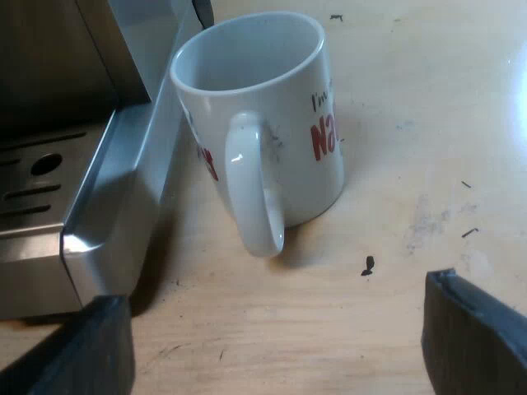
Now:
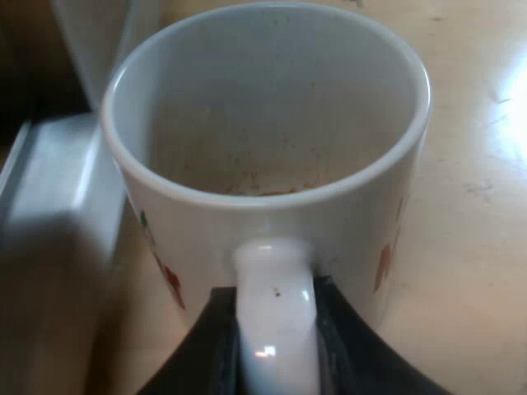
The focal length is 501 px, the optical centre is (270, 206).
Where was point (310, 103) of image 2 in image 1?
[264, 76]
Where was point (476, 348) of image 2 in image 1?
[384, 211]
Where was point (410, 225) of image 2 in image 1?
[354, 152]
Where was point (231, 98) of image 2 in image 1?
[220, 79]
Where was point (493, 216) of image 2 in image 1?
[411, 140]
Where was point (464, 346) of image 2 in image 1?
[376, 211]
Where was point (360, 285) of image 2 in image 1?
[285, 162]
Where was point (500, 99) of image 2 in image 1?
[433, 68]
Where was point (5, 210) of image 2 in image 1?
[106, 150]
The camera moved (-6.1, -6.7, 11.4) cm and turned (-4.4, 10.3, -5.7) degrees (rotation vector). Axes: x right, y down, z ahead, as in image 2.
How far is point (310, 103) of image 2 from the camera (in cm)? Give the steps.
Match in image 1: (264, 76)
Lens distortion: small
Corrected for the turn = (264, 76) rotated by (4.4, -10.3, 5.7) degrees = (187, 27)
Shift in x = 187 - 310 = -123 px
Pixels from centre = 187 - 270 = -83 px
Depth = (focal length * move right - pixels from centre * move ahead) / shift = (501 * (-6.1) - (-83) * 11.4) / (-123) = (-3056.1 - (-946.2)) / (-123) = -2109.9 / (-123) = 17.2 cm
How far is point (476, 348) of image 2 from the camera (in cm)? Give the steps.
Match in image 1: (384, 211)
Lens distortion: small
Corrected for the turn = (384, 211) rotated by (4.4, -10.3, 5.7) degrees = (293, 179)
Shift in x = 293 - 476 = -183 px
Pixels from centre = 293 - 270 = 23 px
Depth = (focal length * move right - pixels from centre * move ahead) / shift = (501 * (-6.1) - 23 * 11.4) / (-183) = (-3056.1 - 262.2) / (-183) = -3318.3 / (-183) = 18.1 cm
